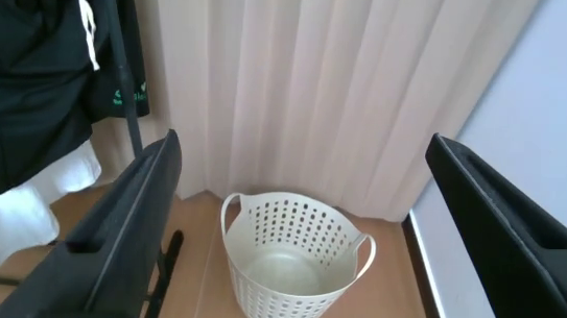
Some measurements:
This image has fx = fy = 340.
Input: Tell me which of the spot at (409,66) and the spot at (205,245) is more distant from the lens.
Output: spot at (205,245)
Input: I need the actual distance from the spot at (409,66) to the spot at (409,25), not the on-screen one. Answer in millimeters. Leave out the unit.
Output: 129
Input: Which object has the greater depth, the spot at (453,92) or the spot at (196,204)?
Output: spot at (196,204)
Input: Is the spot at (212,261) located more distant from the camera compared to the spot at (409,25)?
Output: Yes.
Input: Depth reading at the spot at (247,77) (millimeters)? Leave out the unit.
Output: 1115
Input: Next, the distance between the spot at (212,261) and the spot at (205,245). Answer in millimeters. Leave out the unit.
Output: 75
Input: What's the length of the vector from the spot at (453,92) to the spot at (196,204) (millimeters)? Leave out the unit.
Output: 1060
